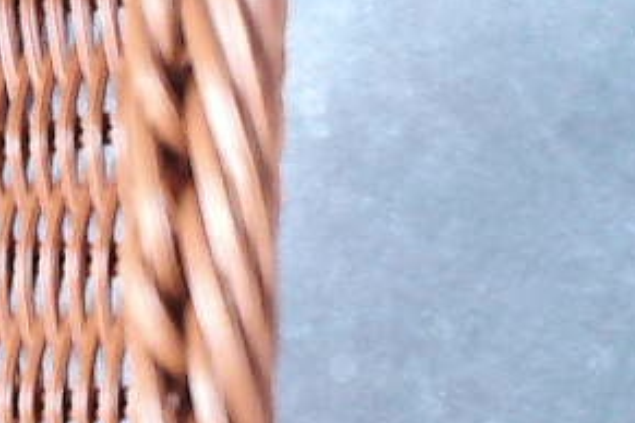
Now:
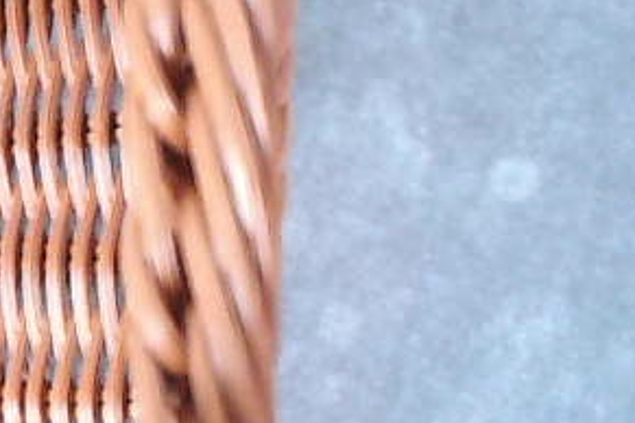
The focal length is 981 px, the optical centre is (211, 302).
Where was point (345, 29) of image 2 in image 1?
[401, 320]
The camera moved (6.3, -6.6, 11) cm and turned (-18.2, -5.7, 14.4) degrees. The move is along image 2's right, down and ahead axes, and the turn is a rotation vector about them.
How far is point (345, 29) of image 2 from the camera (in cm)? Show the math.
Match in image 1: (401, 320)
Lens distortion: small
With the camera's turn undone = (401, 320) rotated by (18.2, 5.7, -14.4) degrees = (475, -68)
Disparity in x = 475 - 345 = 130 px
Pixels from centre = 475 - 211 = 264 px
Depth = (focal length * move right - pixels from centre * move ahead) / disparity = (981 * 6.3 - 264 * 11) / 130 = (6180.3 - 2904) / 130 = 3276.3 / 130 = 25.2 cm
